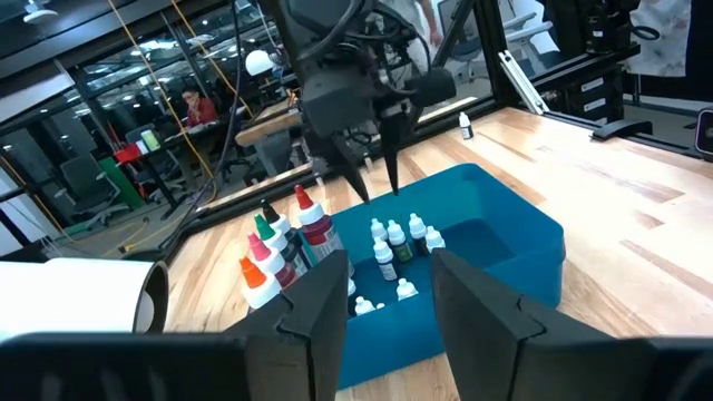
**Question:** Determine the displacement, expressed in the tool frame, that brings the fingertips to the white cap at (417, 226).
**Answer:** 5.2cm to the right, 10.2cm down and 26.5cm forward.

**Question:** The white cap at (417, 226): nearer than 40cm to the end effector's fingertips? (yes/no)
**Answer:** Yes.

